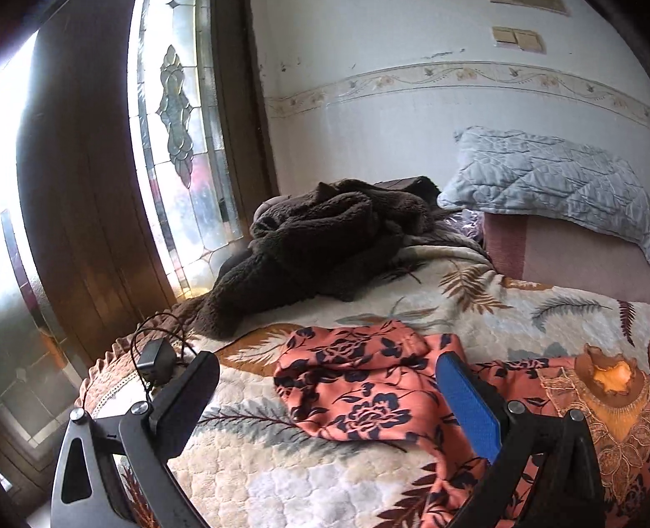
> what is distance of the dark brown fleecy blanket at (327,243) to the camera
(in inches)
The camera is 17.9in from the dark brown fleecy blanket at (327,243).
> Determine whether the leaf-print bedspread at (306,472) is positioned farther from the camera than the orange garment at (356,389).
No.
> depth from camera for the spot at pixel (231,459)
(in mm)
Around 185mm.
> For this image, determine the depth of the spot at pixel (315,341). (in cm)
32.5cm or so.
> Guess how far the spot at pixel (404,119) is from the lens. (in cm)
The camera is 76.3cm from the spot at pixel (404,119).
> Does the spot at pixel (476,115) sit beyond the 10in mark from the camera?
Yes.
